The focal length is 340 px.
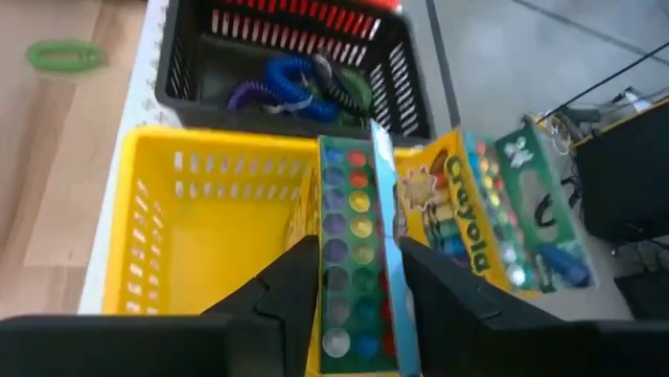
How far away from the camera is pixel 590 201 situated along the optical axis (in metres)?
1.88

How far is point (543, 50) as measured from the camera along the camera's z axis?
251.2 cm

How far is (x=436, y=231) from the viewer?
13.7 centimetres

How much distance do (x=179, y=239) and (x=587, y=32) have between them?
147.52 inches

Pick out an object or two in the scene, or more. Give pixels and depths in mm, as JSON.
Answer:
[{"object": "crayon box", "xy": [452, 215], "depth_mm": 133}, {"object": "yellow basket", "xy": [199, 226], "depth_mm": 184}]

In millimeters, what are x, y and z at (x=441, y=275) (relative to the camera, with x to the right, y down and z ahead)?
(24, 19, 75)

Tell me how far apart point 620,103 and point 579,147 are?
898mm

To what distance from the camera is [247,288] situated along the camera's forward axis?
7.0 cm

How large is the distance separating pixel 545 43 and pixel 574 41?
410 mm

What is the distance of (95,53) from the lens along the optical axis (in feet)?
1.12

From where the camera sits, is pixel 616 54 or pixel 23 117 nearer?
pixel 23 117

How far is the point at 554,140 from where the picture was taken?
2086 millimetres

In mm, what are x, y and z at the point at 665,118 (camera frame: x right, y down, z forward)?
(1646, -352, 1653)

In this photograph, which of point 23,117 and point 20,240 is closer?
point 20,240

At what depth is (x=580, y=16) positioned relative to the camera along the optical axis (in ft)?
8.98

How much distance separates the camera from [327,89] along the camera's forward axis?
0.764ft

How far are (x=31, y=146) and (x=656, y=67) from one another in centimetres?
423.2

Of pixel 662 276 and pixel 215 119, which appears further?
pixel 662 276
